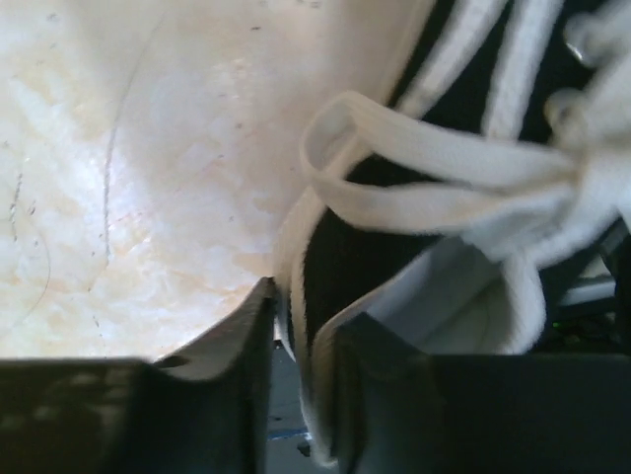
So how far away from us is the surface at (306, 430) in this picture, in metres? ~0.219 metres.
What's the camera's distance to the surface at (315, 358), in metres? ~0.117 metres.
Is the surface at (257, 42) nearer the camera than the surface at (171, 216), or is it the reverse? The surface at (257, 42).
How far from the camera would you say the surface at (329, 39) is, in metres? ~0.137 metres.
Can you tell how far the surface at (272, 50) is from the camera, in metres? ~0.138 metres.
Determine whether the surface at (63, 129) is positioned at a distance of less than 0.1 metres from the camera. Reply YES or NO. NO.
